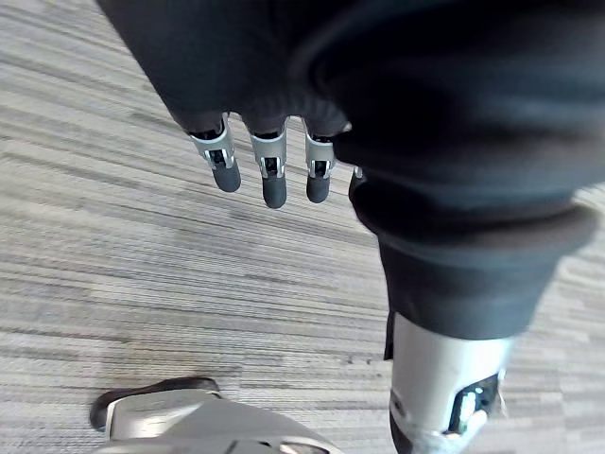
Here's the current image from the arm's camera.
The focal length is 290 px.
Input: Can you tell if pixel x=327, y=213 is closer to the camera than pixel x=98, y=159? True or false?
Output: false
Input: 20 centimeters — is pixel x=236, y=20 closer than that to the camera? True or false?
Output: true
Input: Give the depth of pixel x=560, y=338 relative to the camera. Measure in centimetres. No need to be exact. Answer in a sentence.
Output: Pixel x=560, y=338 has a depth from the camera of 93 centimeters.
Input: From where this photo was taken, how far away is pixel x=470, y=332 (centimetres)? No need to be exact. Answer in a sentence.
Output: Pixel x=470, y=332 sits 7 centimeters from the camera.
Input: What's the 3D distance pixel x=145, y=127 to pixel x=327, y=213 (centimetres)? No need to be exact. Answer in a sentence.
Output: A string stretched from pixel x=145, y=127 to pixel x=327, y=213 would measure 43 centimeters.
